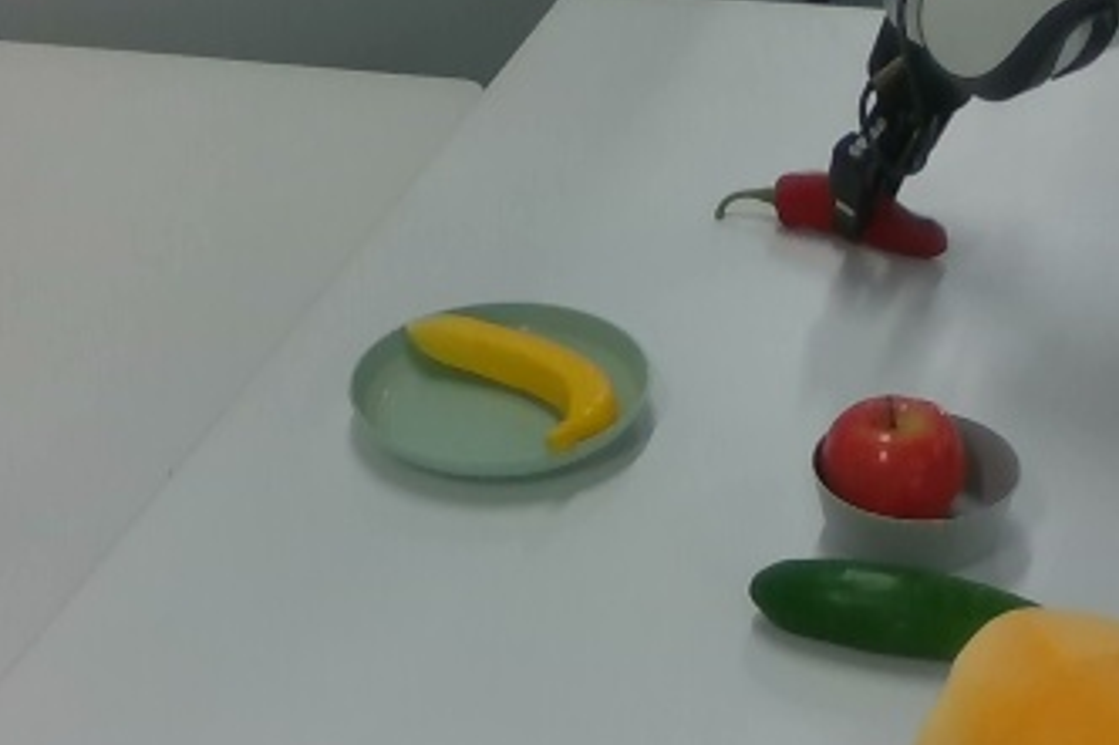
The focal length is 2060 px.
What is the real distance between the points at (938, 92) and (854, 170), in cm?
7.5
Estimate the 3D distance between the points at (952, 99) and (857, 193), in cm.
8.9
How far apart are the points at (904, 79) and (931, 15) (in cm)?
16.9
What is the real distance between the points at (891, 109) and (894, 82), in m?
0.020
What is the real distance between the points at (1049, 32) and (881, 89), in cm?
23.4
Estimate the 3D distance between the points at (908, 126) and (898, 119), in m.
0.022
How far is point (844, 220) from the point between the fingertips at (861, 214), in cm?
3.9
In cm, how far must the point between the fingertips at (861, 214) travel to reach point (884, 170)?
7.5
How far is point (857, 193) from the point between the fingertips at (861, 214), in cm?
8.7
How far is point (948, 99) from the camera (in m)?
1.366
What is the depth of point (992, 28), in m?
1.165
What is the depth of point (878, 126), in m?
1.393
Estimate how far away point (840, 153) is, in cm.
139.3
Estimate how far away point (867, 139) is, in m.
1.389
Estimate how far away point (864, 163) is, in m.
1.384
